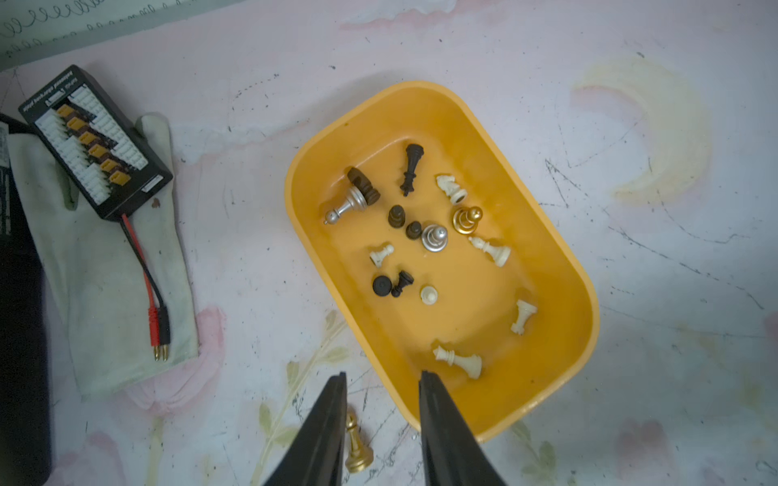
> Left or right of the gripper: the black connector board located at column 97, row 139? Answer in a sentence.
The lateral correction needed for the black connector board is to the left.
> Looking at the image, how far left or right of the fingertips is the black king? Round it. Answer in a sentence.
The left-right offset of the black king with respect to the end effector is 1 inch to the right.
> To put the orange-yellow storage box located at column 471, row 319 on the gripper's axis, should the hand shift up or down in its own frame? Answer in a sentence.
For pointing at the orange-yellow storage box located at column 471, row 319, the required vertical shift in the end effector's frame is down.
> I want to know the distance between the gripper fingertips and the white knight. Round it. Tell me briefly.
Distance from the fingertips to the white knight: 8 inches.
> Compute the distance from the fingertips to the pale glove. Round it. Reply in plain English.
Straight-line range from the fingertips to the pale glove: 12 inches.
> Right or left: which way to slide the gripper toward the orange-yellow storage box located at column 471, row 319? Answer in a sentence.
The orange-yellow storage box is positioned to the gripper's right.
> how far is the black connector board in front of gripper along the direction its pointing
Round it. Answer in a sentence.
The fingertips would come level with the black connector board after a forward move of 8 inches.
